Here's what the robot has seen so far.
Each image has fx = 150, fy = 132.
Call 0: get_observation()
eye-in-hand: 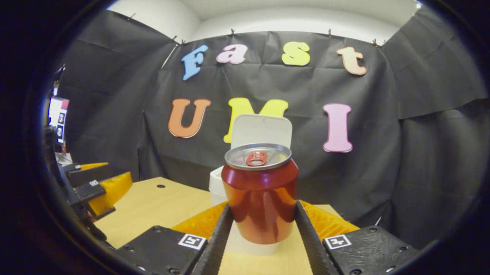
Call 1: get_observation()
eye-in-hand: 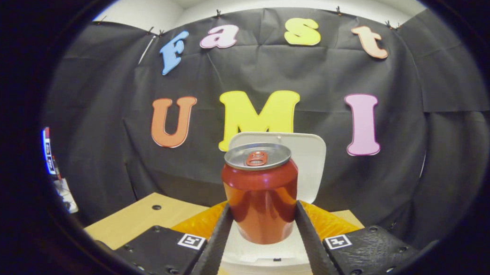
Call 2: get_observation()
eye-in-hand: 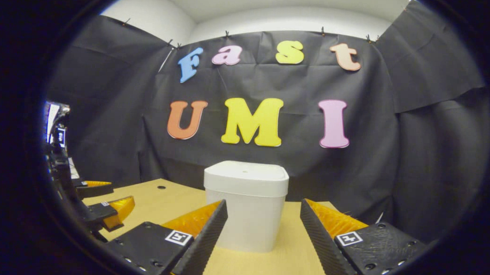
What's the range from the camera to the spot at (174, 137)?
38 inches.
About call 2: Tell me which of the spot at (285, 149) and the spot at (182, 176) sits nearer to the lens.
The spot at (285, 149).
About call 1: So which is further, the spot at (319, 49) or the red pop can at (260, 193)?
The spot at (319, 49).
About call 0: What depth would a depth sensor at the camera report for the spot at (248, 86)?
34 inches.
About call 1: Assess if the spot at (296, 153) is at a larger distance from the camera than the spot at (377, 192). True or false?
False.
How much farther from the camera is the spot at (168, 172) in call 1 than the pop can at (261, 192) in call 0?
25 inches.
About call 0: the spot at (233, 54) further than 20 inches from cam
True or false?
True.
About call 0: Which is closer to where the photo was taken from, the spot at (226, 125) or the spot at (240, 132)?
The spot at (240, 132).
